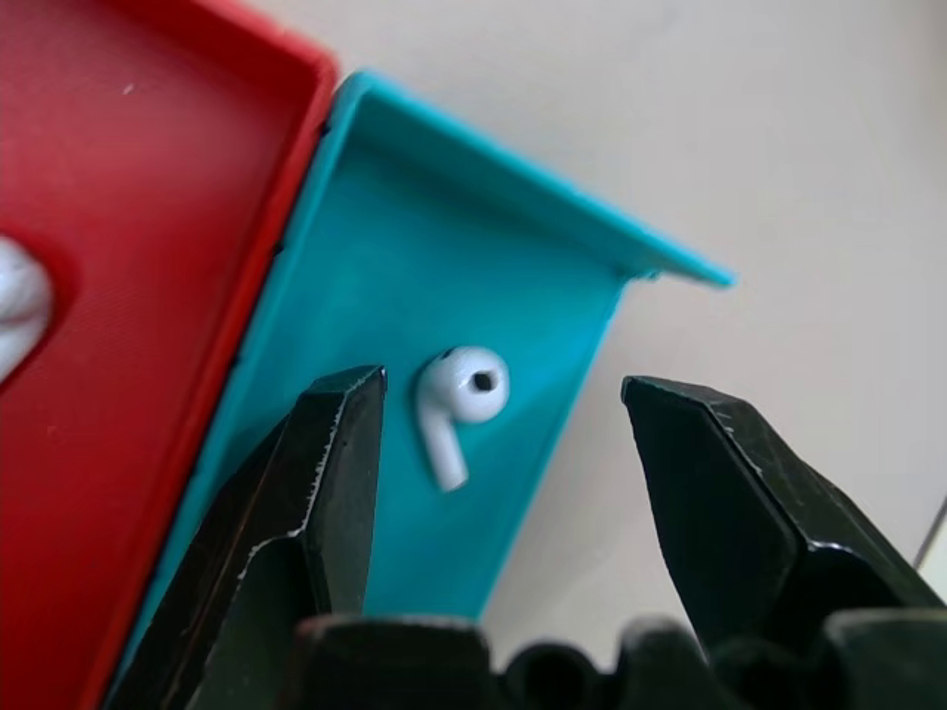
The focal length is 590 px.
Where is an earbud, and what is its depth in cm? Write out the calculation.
Pixel: (465, 383)
Edge pixels: (428, 455), (484, 349)
Span in the image = √((484 - 428)² + (455 - 349)²) = 120 px
Physical span ≈ 2.6 cm
Depth = focal length · physical span / span in the image = 590 · 2.6 / 120 = 12.8 cm
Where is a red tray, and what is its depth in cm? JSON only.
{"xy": [159, 122], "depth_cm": 8.9}
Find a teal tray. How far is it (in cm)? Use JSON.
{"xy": [432, 243], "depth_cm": 11.5}
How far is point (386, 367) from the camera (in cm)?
11.9
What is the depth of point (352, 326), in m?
0.11
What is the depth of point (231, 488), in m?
0.07
